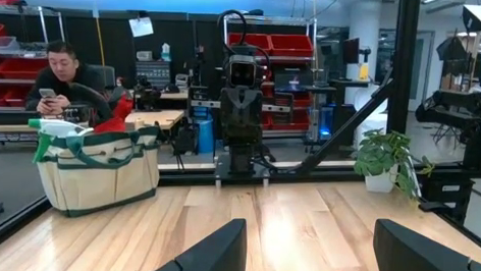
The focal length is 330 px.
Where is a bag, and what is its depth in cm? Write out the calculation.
Position in the image: (98, 167)
Edges: (96, 135), (105, 208)
Size in pixels = √((105 − 96)² + (208 − 135)²) = 74 px
Physical size ≈ 13.5 cm
Distance from the camera = focal length × physical size / size in pixels = 330 × 13.5 / 74 = 60.2 cm
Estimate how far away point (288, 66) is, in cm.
466.5
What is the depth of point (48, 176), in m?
0.557
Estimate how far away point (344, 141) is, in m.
0.802
